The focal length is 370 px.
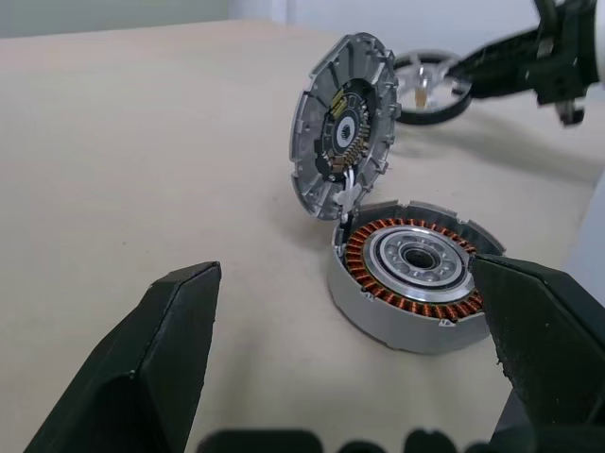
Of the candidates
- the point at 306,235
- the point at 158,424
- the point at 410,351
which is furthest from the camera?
the point at 306,235

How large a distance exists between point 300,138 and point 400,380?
111mm

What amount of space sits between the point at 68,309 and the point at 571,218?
12.85 inches

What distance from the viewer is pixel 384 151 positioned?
0.21 metres

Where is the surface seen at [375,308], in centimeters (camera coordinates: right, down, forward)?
(3.2, 3.4, 16.2)

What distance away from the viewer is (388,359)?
0.17m

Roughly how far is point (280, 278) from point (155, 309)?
0.13m

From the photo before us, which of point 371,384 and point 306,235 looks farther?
point 306,235

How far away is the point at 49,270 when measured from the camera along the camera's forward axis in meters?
0.18

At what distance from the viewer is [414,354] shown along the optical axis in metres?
0.17

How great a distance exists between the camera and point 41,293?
17.0cm

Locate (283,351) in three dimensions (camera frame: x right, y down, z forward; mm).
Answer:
(-8, 53, 162)

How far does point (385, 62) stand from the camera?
181mm

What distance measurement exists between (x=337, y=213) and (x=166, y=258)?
92 mm

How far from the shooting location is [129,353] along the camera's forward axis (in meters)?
0.06

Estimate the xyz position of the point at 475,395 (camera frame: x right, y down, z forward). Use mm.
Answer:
(72, 70, 156)

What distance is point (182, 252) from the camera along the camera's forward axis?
202mm

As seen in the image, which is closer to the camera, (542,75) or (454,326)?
(454,326)

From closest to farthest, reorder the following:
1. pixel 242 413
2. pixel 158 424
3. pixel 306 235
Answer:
1. pixel 158 424
2. pixel 242 413
3. pixel 306 235

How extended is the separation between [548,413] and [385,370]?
3.71 inches

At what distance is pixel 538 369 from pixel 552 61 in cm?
26.4

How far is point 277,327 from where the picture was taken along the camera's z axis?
6.76 inches
